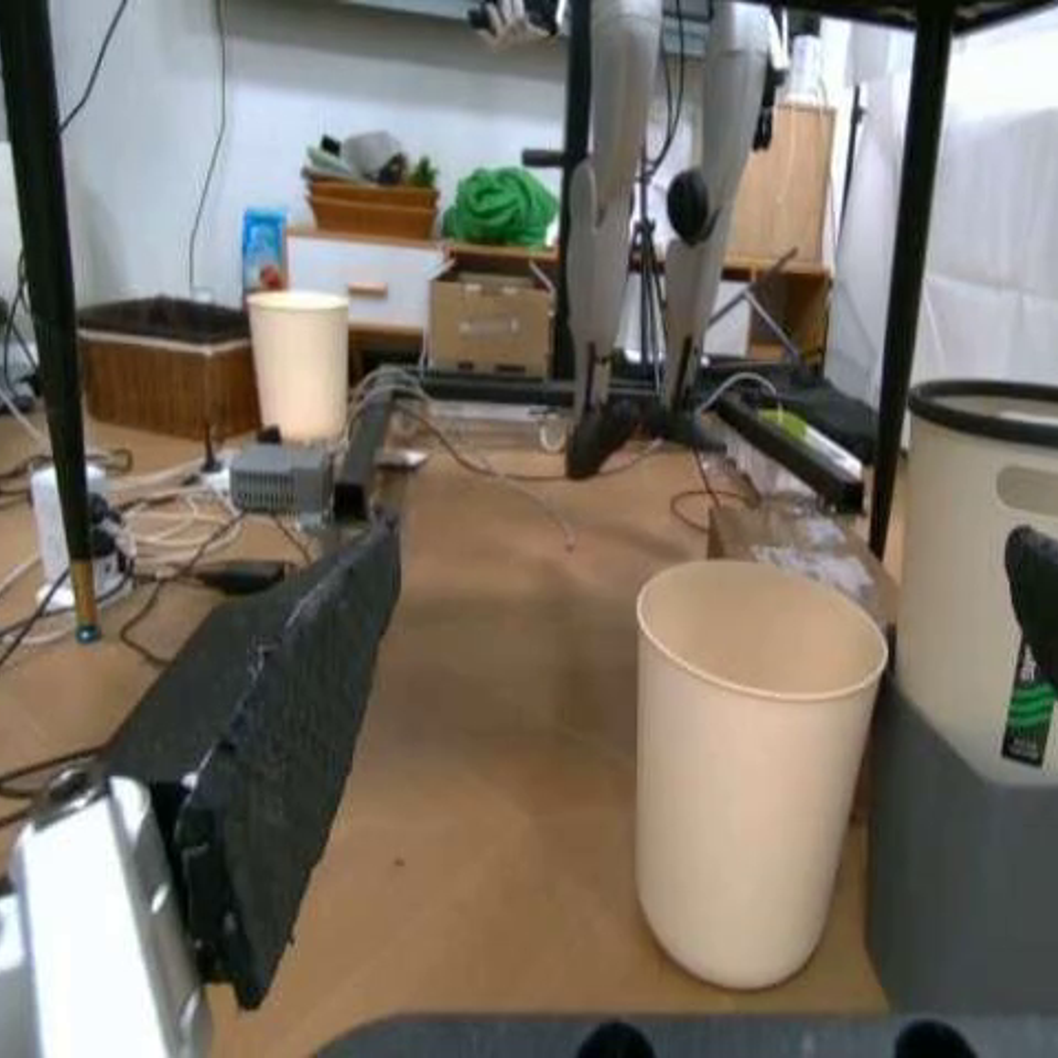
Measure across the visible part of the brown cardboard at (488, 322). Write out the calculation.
Actual size ≈ 34.4 cm
Edges: (431, 319), (550, 327)
Size in the image = √((550 - 431)² + (327 - 319)²) = 119 px
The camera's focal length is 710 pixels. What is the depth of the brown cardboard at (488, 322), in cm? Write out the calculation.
Depth = focal length × actual size / size in the image = 710 × 34.4 / 119 = 205.2 cm
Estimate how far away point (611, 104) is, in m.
1.087
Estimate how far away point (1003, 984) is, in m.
0.570
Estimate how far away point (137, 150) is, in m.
2.237
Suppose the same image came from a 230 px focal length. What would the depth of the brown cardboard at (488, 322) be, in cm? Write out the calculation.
Depth = focal length × actual size / size in the image = 230 × 34.4 / 119 = 66.5 cm
